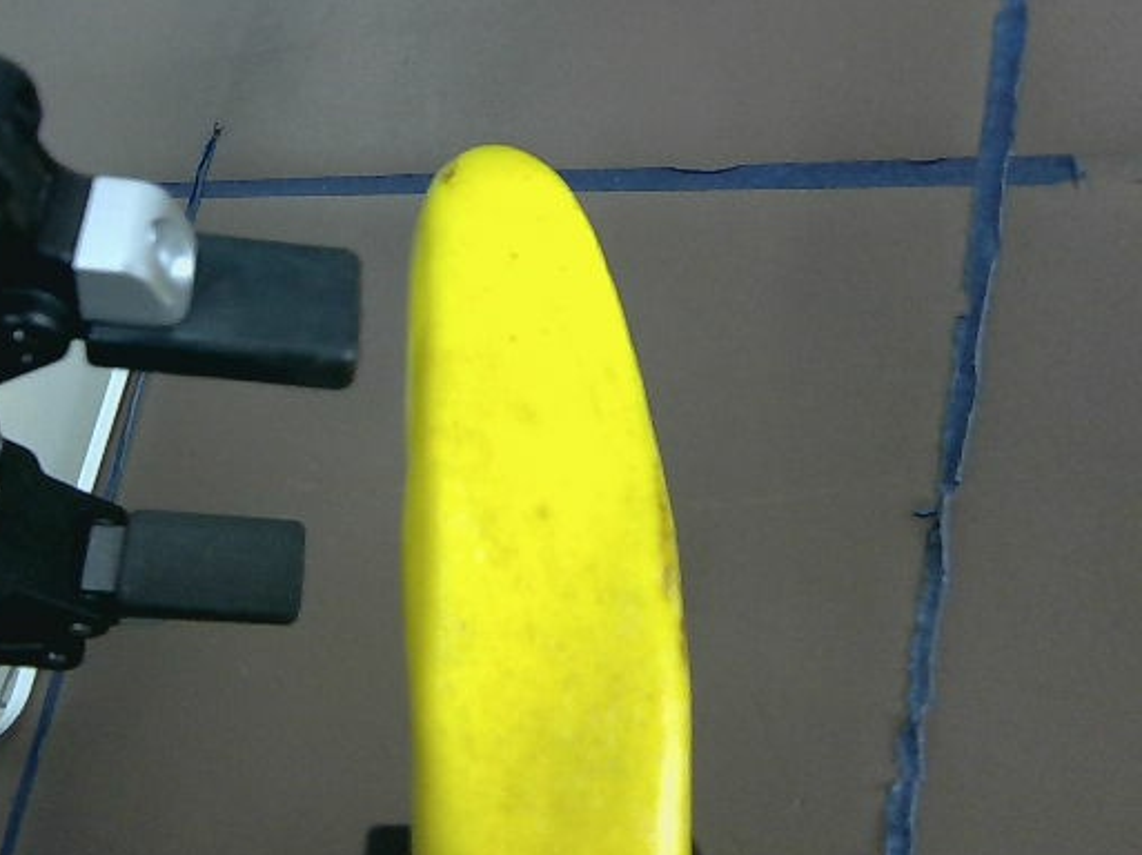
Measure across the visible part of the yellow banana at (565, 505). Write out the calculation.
Actual span: about 3.4 cm
Edge pixels: (405, 511), (668, 502)
Span in the image = sqrt((668 - 405)^2 + (511 - 502)^2) = 263 px
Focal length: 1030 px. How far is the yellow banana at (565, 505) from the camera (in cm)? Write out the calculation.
Distance = focal length * actual span / span in the image = 1030 * 3.4 / 263 = 13.3 cm
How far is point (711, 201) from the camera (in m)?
0.39
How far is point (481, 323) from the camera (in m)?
0.14
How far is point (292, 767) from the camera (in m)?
0.43
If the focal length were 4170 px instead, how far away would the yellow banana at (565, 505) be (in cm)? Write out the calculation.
Distance = focal length * actual span / span in the image = 4170 * 3.4 / 263 = 53.9 cm
